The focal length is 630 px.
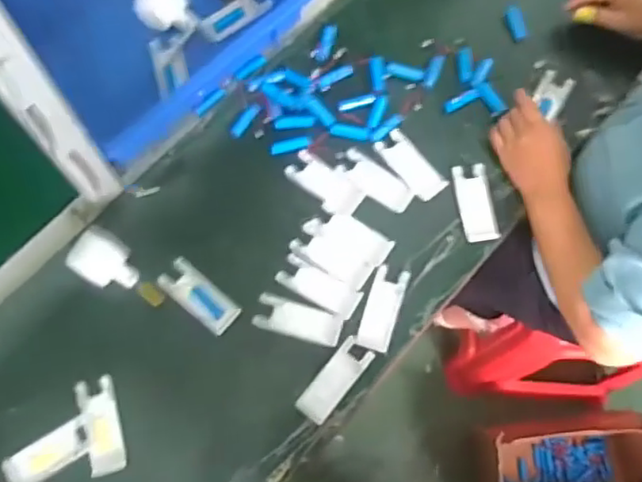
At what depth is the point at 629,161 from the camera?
0.748 meters

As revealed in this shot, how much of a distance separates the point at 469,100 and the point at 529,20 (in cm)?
18.8

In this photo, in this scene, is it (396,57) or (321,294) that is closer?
(321,294)

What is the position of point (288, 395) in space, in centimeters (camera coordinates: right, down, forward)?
(-4.2, 20.3, 82.7)

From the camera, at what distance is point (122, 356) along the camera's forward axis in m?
0.781

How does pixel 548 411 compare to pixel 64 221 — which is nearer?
pixel 64 221

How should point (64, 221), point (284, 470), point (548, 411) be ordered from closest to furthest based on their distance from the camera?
point (284, 470), point (64, 221), point (548, 411)

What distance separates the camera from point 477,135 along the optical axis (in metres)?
0.907

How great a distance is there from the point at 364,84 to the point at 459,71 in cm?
13.9

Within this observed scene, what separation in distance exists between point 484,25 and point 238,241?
492 millimetres

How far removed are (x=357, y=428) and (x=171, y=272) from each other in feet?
3.163

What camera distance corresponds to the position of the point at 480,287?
1161 mm

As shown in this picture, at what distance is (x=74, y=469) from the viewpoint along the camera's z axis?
29.56 inches

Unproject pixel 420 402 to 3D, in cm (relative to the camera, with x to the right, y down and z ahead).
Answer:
(25.4, 41.1, 161.0)

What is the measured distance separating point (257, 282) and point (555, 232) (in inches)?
15.03

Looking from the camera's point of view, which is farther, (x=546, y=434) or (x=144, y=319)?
(x=546, y=434)

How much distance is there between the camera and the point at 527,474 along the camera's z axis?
156.1 centimetres

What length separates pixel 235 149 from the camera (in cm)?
86.4

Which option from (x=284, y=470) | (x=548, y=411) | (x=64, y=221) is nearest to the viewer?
(x=284, y=470)

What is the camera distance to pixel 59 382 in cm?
76.1

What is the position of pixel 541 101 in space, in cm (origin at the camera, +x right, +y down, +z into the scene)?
(31.9, -20.1, 91.1)

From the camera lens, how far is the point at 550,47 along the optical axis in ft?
3.178

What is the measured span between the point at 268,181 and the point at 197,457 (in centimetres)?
36.4
